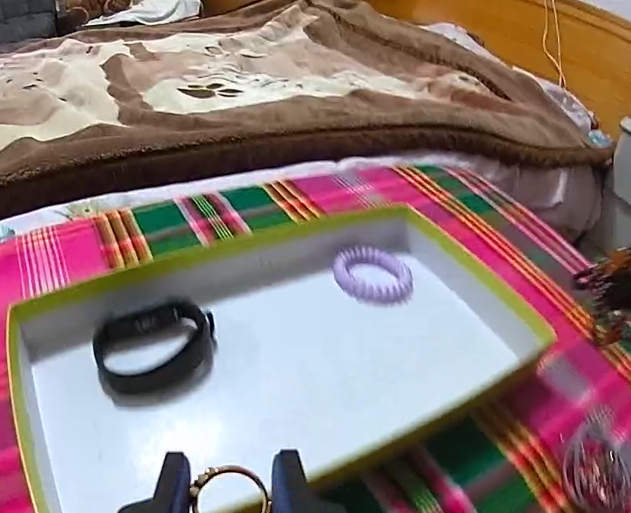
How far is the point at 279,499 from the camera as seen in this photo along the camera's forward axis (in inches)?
3.78

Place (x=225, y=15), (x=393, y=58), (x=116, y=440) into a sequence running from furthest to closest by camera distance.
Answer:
1. (x=225, y=15)
2. (x=393, y=58)
3. (x=116, y=440)

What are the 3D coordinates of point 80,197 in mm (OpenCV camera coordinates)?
(-246, -72, 449)

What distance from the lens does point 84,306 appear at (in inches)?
9.29

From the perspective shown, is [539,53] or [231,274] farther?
[539,53]

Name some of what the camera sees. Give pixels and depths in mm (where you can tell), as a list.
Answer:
- thin gold ring (231, 500)
- black wristband (155, 347)
- brown blanket (159, 114): 665 mm
- yellow-green box (430, 422): 196 mm
- lilac coil hair tie (372, 278)

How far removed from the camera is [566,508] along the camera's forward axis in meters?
0.191

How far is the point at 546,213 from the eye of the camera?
81.4 centimetres

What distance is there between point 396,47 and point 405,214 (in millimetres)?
1151

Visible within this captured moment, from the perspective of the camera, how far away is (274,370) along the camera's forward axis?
9.39 inches

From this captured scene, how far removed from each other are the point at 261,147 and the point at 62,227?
27.5 centimetres

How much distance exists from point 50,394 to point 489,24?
1715mm

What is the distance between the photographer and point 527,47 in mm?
1320

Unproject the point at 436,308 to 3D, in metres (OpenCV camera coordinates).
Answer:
(0.082, 0.032, 0.303)

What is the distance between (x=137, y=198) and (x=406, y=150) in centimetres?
36.3

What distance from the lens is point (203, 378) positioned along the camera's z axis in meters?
0.227

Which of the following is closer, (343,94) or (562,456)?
(562,456)

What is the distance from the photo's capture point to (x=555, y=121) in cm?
89.7
